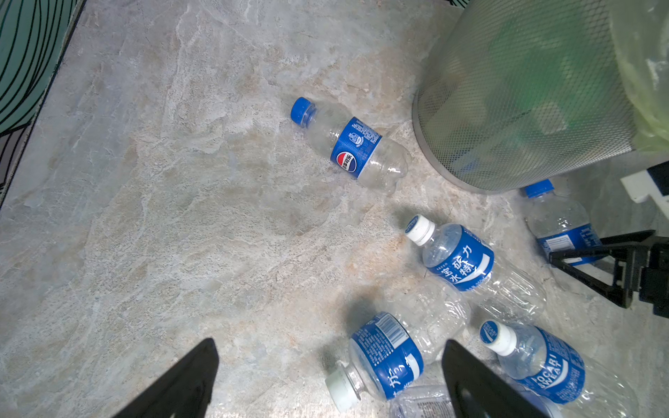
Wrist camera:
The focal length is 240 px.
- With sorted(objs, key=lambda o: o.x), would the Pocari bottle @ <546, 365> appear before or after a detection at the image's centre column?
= after
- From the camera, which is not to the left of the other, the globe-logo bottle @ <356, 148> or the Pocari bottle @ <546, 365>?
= the Pocari bottle
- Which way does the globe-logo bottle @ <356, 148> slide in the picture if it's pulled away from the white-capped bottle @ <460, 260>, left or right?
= left
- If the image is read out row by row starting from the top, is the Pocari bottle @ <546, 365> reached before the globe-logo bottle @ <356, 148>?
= no
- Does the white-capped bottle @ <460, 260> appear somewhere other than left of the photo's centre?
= yes
